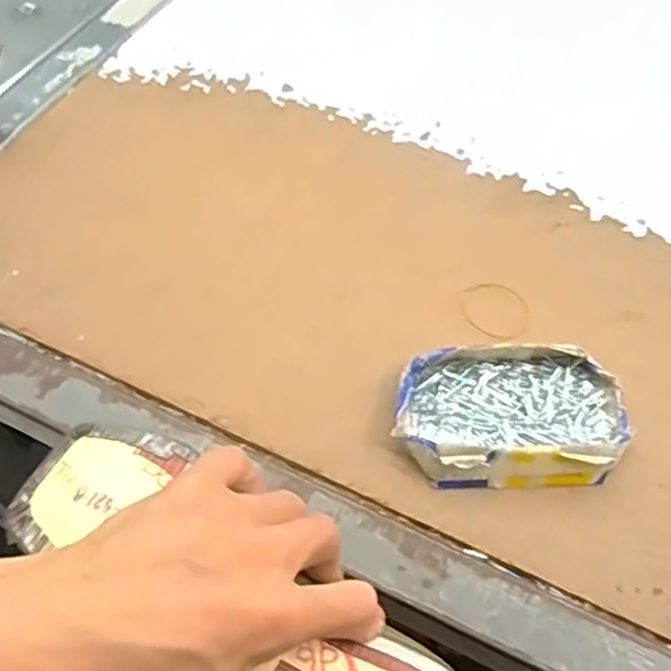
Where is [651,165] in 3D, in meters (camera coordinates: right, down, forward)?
(0.254, -0.137, 0.569)

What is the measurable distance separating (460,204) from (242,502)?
332 millimetres

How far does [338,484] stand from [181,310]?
0.158m

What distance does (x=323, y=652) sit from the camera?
288 millimetres

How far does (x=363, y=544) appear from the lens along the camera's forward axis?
1.258 ft

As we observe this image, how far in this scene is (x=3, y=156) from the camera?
0.544 m

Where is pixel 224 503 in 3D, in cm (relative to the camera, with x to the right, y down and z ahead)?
(-4.4, 6.6, 27.8)

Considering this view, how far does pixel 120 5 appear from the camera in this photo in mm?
656

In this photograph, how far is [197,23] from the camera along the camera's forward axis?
2.115 feet

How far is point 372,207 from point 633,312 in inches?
7.82

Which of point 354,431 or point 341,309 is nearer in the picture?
point 354,431

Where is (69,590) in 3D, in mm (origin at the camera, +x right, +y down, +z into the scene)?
(-89, 85, 236)

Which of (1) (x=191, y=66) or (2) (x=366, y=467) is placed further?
(1) (x=191, y=66)

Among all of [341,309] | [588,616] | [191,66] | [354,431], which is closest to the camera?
[588,616]

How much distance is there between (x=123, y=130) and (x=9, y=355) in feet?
0.723

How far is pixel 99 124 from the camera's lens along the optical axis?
56.9 cm

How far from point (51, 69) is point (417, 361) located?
1.351ft

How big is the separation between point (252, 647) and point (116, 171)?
0.400 metres

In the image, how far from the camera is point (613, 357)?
457 mm

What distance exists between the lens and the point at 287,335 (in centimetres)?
45.7

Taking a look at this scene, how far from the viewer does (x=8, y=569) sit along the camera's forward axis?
237 mm

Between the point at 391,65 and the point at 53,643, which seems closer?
the point at 53,643

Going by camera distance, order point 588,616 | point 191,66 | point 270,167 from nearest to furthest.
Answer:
point 588,616
point 270,167
point 191,66
